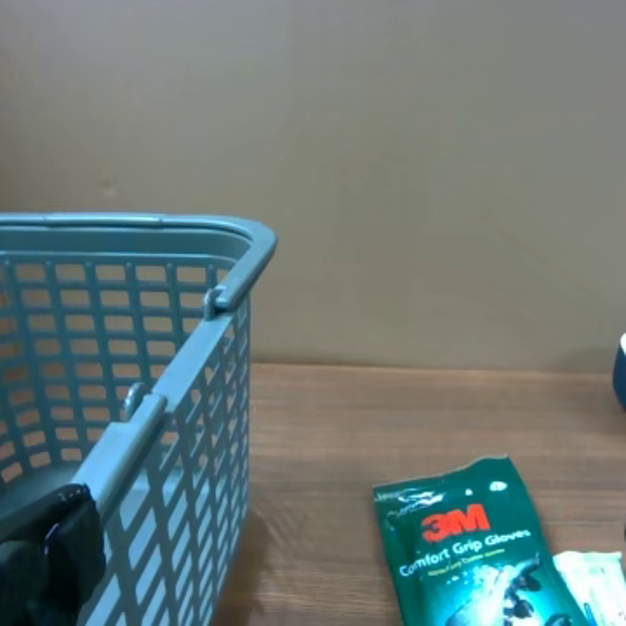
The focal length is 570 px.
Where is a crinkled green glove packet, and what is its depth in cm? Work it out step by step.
Pixel: (470, 564)
Edge pixels: (393, 579), (544, 539)
Size in pixels = √((544 - 393)² + (579 - 539)²) = 156 px
True size ≈ 12.7 cm
Distance from the camera = focal length · true size / size in pixels = 570 · 12.7 / 156 = 46.4 cm
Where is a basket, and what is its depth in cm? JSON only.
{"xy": [7, 322], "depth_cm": 50.6}
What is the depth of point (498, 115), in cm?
64.3
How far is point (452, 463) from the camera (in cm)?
60.6
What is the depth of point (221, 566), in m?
0.419
